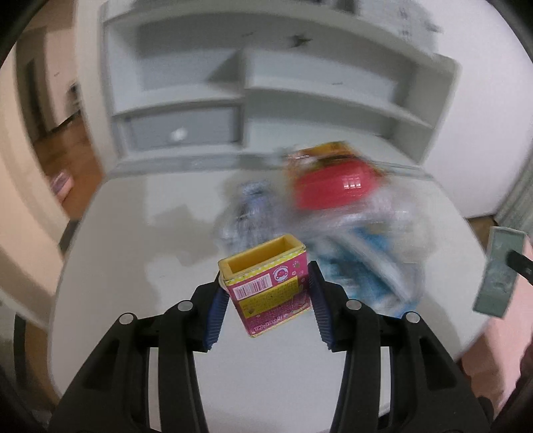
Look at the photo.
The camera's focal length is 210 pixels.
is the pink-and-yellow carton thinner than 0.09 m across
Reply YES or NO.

YES

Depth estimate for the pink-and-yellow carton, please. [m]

About 0.091 m from the camera.

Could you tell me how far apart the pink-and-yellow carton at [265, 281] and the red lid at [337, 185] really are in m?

Best guess: 0.115 m.

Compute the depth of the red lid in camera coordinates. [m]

It's 0.169 m away.

